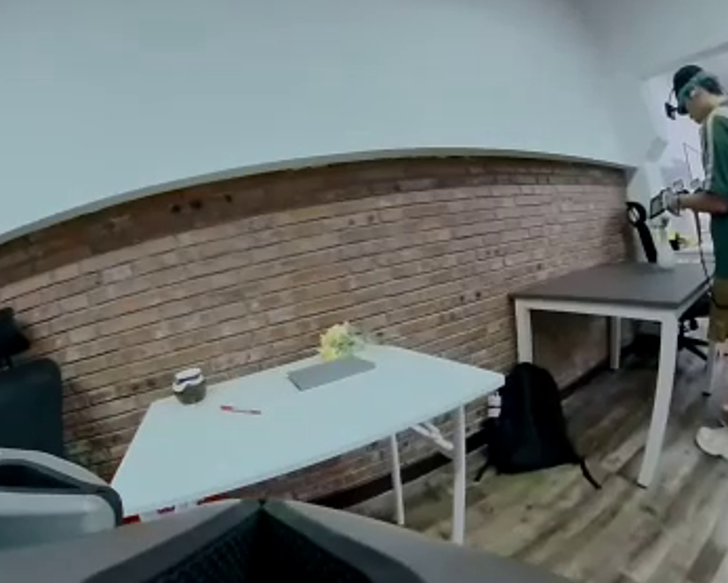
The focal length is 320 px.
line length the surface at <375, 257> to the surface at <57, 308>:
1.241 meters.
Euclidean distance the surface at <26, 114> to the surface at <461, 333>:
1.969 meters.
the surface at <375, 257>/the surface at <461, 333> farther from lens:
The surface at <461, 333>.
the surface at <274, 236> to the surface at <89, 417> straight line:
0.987 meters.
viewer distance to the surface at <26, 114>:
0.638 meters.
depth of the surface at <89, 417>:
0.804 meters.
